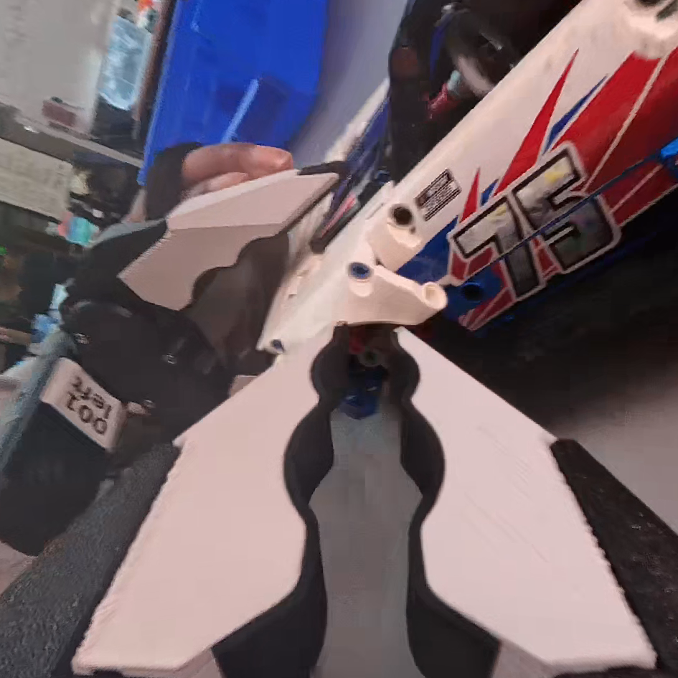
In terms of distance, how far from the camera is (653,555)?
0.071 metres

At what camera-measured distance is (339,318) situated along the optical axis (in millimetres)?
153

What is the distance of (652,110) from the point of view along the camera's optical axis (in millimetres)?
100

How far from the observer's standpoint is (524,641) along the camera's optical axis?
0.062 metres

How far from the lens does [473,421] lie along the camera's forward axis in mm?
98

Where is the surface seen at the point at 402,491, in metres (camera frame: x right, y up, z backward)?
(0.027, -0.065, -0.236)

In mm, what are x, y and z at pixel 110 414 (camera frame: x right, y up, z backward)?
(-103, -37, -268)

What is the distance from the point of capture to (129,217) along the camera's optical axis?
0.243m

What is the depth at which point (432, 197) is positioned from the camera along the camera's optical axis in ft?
0.436

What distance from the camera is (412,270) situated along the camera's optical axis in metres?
0.145

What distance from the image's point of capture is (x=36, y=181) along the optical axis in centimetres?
238.3
